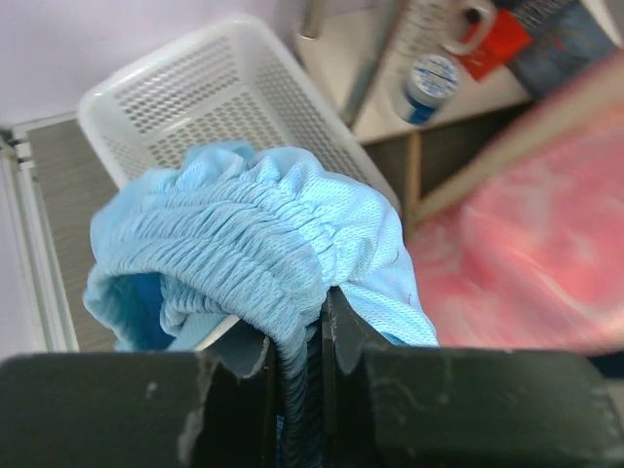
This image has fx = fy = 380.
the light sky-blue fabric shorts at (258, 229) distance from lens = 0.122 m
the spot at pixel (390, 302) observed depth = 0.143 m
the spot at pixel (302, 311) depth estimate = 0.114 m
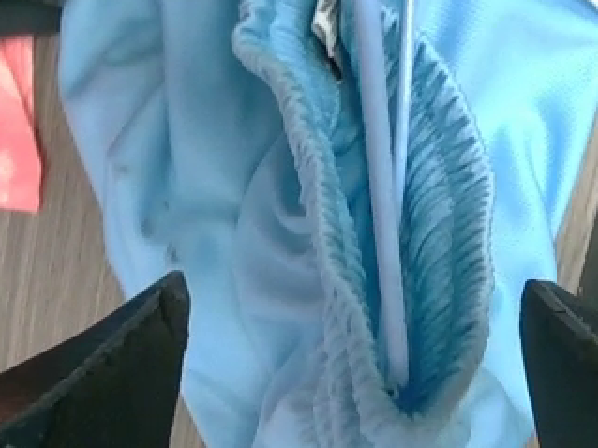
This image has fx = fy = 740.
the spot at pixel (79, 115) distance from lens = 0.274 m
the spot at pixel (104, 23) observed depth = 0.277 m
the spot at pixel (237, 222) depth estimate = 0.252 m
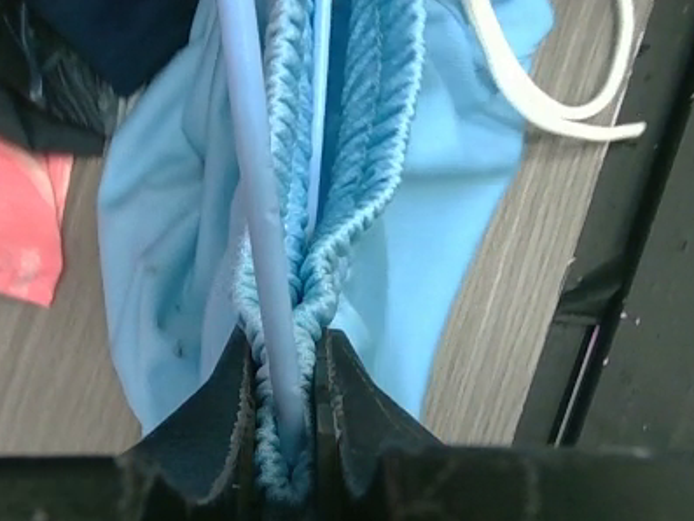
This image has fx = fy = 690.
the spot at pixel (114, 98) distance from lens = 0.308 m
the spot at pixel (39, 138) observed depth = 0.293 m
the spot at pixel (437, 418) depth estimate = 0.313 m
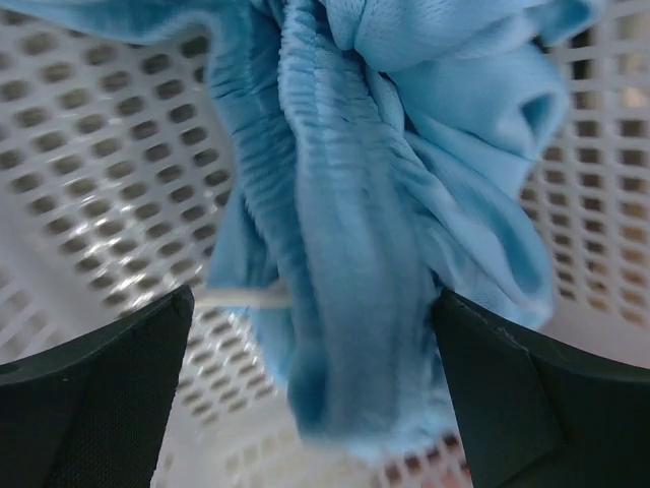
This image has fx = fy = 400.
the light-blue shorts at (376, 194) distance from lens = 0.130 m
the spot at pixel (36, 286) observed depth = 0.161 m
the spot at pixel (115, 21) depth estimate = 0.135 m
